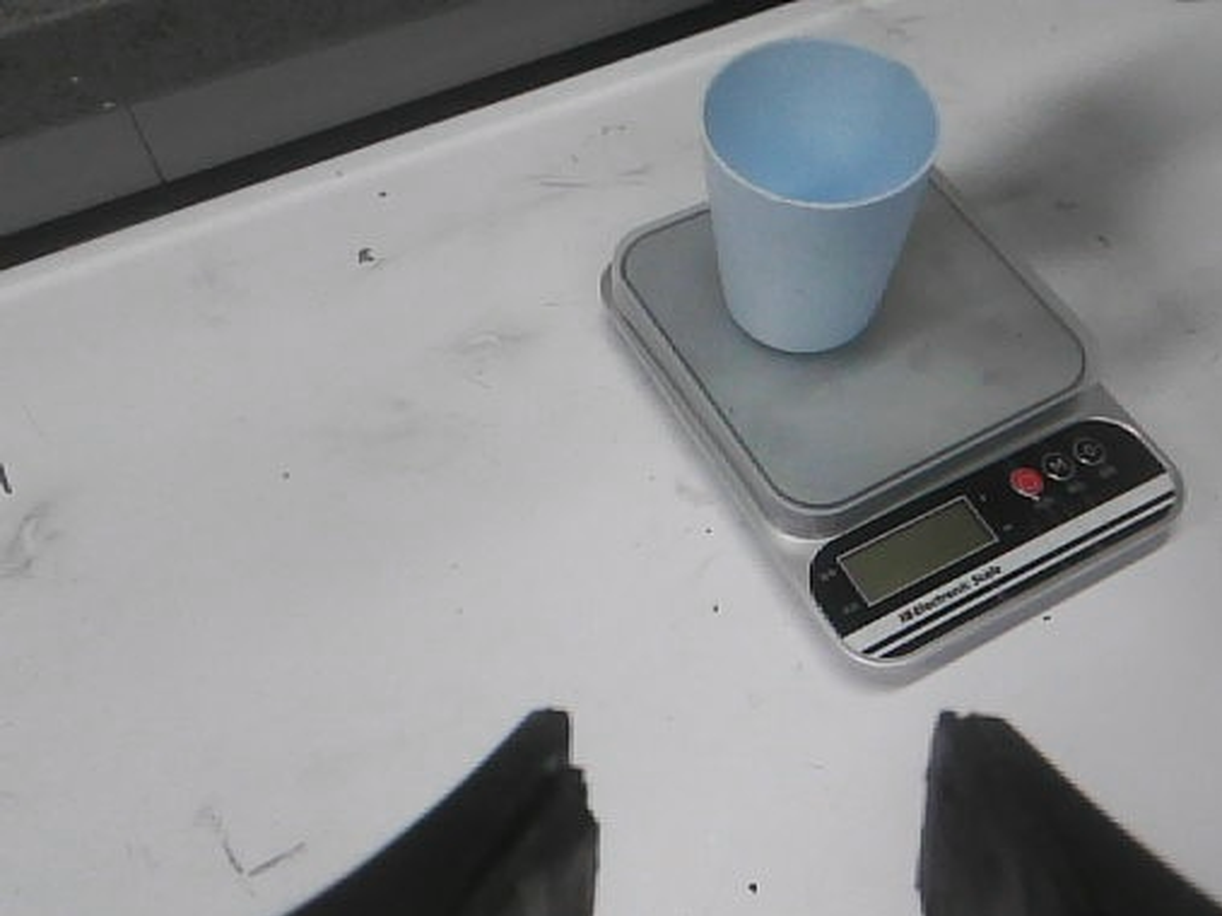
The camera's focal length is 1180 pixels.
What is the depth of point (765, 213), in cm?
35.4
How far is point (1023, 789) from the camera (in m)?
0.101
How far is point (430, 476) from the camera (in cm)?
43.3
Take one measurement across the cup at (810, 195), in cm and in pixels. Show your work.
Physical size ≈ 6.5 cm
Edge pixels: (709, 195), (921, 195)
Size in pixels = 921 − 709 = 212 px
